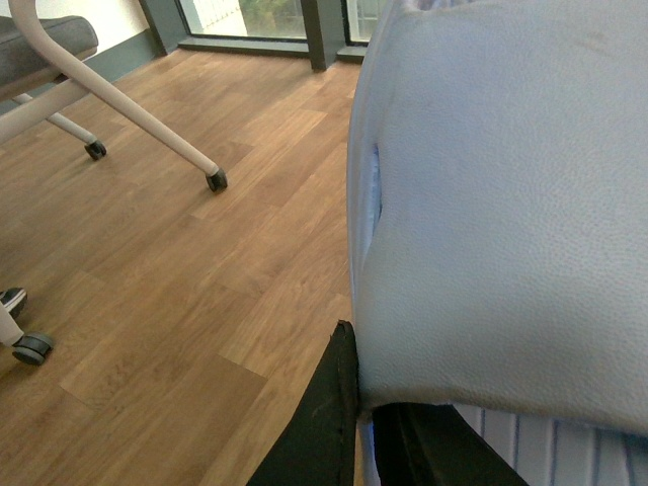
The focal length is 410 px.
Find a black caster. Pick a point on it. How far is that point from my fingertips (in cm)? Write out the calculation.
Where the fingertips would meet: pixel (358, 334), depth ≈ 10.2 cm
Black caster: pixel (32, 348), depth ≈ 71.5 cm
Forward = object depth - fingertip depth = 71.5 - 10.2 = 61.3 cm
Right of the fingertips ≈ -52.8 cm
Down from the fingertips ≈ 15.7 cm
Total distance = sqrt(forward^2 + right^2 + down^2) = sqrt(61.3^2 + (-52.8)^2 + 15.7^2) = 82.4 cm
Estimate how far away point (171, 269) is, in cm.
83.8
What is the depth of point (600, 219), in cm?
6.2
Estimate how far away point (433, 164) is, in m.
0.080
